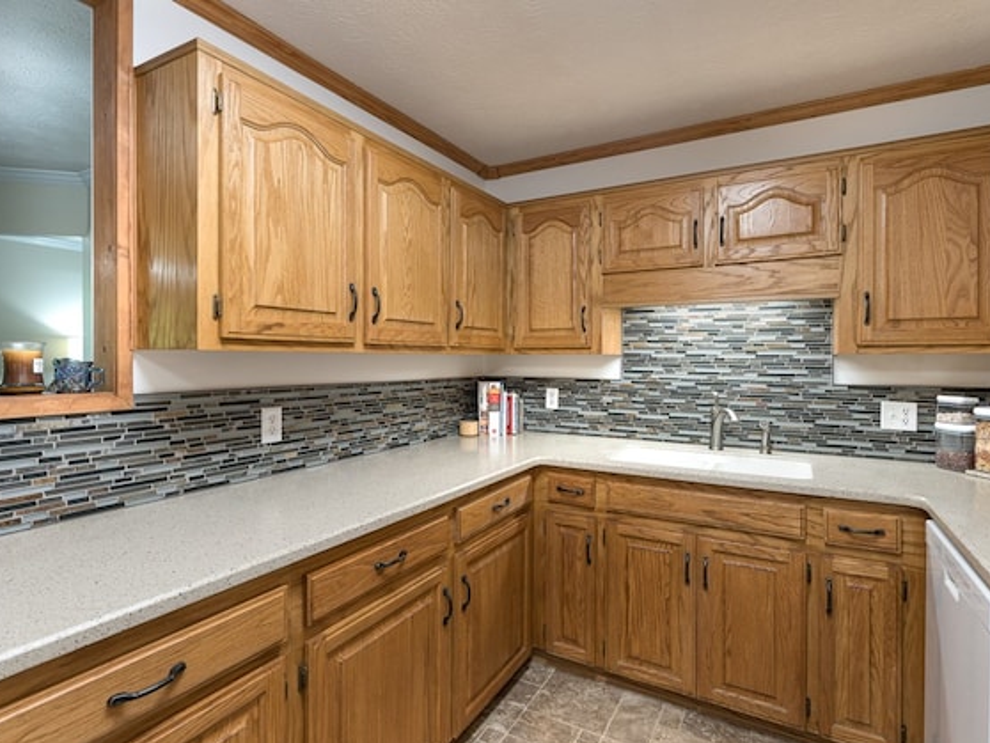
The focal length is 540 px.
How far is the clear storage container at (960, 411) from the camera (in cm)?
191.8
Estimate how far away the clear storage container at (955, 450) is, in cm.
190.8
